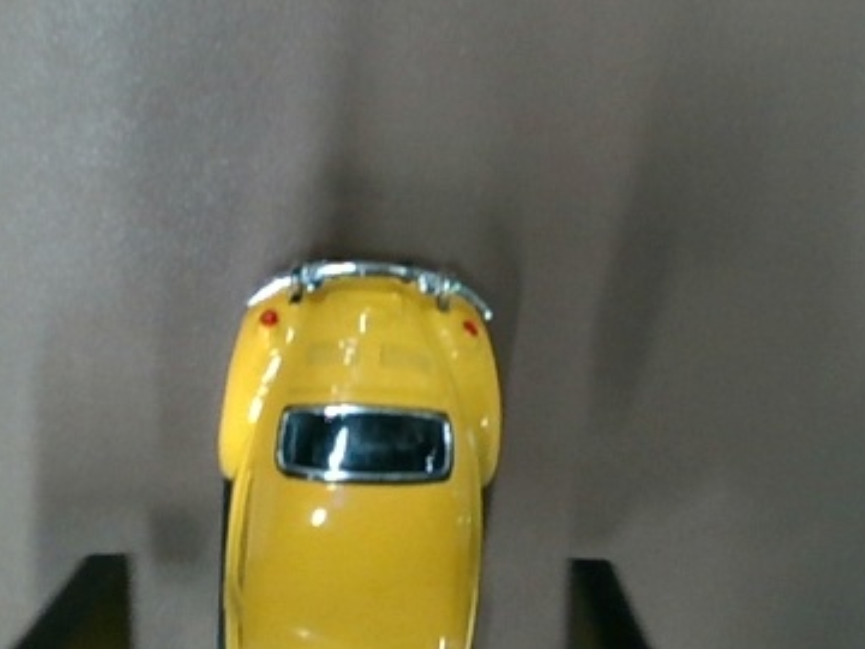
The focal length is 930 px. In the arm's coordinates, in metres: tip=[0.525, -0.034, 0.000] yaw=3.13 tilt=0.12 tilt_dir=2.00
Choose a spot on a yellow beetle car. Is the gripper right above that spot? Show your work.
Yellow beetle car: at (361, 421)
Where the gripper would land: (350, 593)
Offset right in the picture ≈ 0.004 m
Offset up in the picture ≈ 0.042 m
Picture right, in the arm's axes = (cos(yaw), sin(yaw)) = (cos(3.13), sin(3.13)) = (-1.000, 0.012)
Picture up, in the arm's axes = (-sin(yaw), cos(yaw)) = (-0.012, -1.000)
Move = offset right · picture right + offset up · picture up = 0.004 · (-1.000, 0.012) + 0.042 · (-0.012, -1.000) = (-0.005, -0.042) m
Goal = tip + move = (0.525, -0.034) + (-0.005, -0.042) = (0.520, -0.076) m
Length of the move = √((-0.005)² + (-0.042)²) = 0.042 m
Lined up (within 0.02 m)? 0.042 ≥ 0.02, so no
